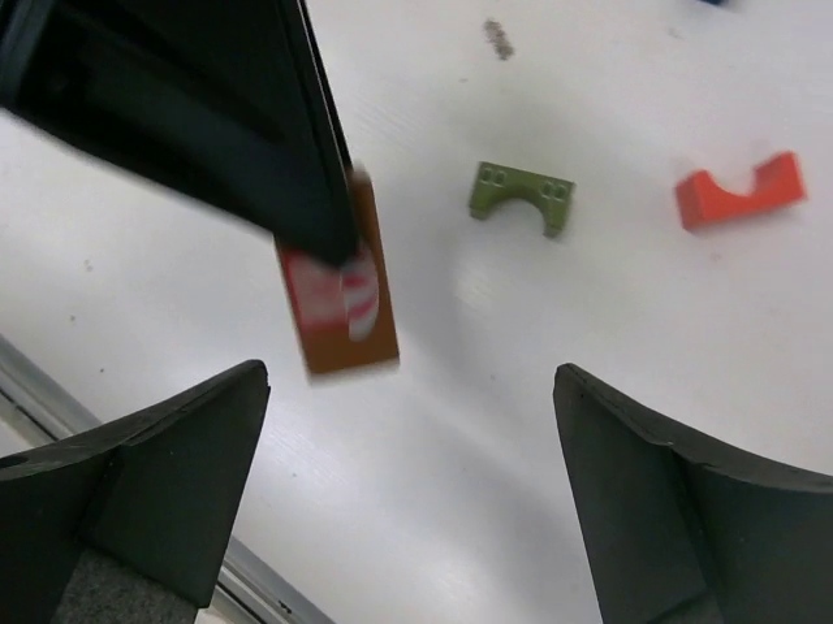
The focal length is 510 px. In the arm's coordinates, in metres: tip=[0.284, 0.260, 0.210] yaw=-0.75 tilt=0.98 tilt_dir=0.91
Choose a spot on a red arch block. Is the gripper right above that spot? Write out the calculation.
Red arch block: pixel (742, 208)
Going straight down, the gripper lands at: (460, 366)
Gap right in the image ≈ 0.168 m
Gap up in the image ≈ 0.092 m
Image right, in the arm's axes = (cos(yaw), sin(yaw)) = (cos(-0.75), sin(-0.75)) = (0.732, -0.682)
Image up, in the arm's axes = (-sin(yaw), cos(yaw)) = (0.682, 0.732)
Move = gap right * image right + gap up * image up = 0.168 * (0.732, -0.682) + 0.092 * (0.682, 0.732) = (0.186, -0.047) m
Target = tip + move = (0.284, 0.260) + (0.186, -0.047) = (0.470, 0.213) m
Length of the move = sqrt(0.186^2 + (-0.047)^2) = 0.192 m
Lined up (within 0.02 m)? 0.192 >= 0.02, so no
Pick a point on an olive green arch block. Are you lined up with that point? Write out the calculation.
Olive green arch block: pixel (522, 195)
Going straight down, the gripper lands at: (460, 366)
Gap right in the image ≈ 0.042 m
Gap up in the image ≈ 0.110 m
Image right, in the arm's axes = (cos(yaw), sin(yaw)) = (cos(-0.75), sin(-0.75)) = (0.732, -0.682)
Image up, in the arm's axes = (-sin(yaw), cos(yaw)) = (0.682, 0.732)
Move = gap right * image right + gap up * image up = 0.042 * (0.732, -0.682) + 0.110 * (0.682, 0.732) = (0.106, 0.052) m
Target = tip + move = (0.284, 0.260) + (0.106, 0.052) = (0.390, 0.312) m
Length of the move = sqrt(0.106^2 + 0.052^2) = 0.118 m
Lined up (within 0.02 m)? 0.118 >= 0.02, so no
